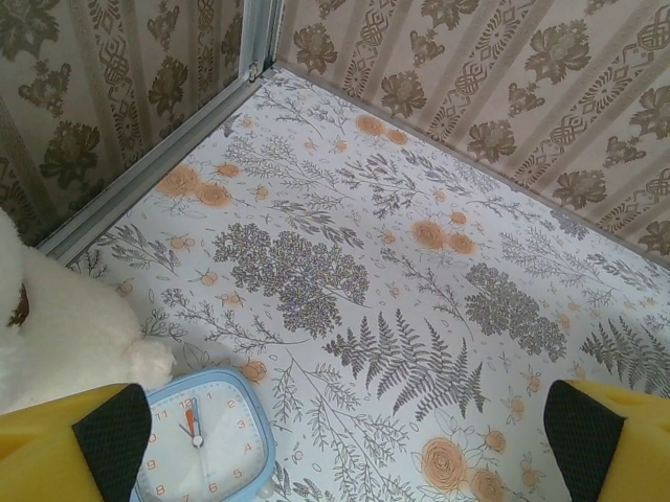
Which side of the white plush toy at (52, 335), left or right from the camera's view, can a gripper come in from sideways with no risk of bumping the blue alarm clock at (199, 445)?
(A) right
(B) left
(B)
Which direction, right or left, would the blue alarm clock at (199, 445) travel in this view if relocated to the gripper's other side?
(A) right
(B) left
(A)
Say the white plush toy at (52, 335) is blown leftward. Does it drift toward the edge or the middle of the image?
(A) the edge
(B) the middle
(A)
